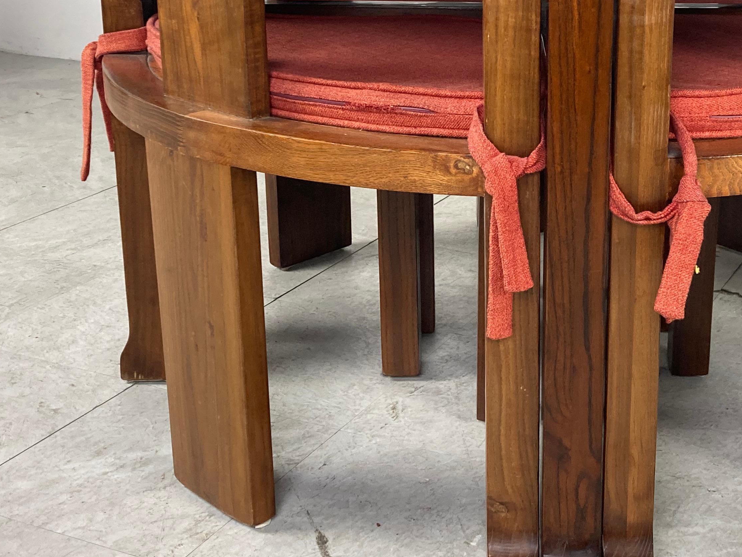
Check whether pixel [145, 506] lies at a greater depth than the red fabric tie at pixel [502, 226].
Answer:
Yep
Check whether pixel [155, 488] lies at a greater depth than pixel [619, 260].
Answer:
Yep
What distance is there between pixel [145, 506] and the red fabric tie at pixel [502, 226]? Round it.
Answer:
0.6 metres
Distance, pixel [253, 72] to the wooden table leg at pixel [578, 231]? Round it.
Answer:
0.4 metres
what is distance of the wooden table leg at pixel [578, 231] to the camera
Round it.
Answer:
1.8 metres
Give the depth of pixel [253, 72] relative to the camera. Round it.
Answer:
1.9 metres
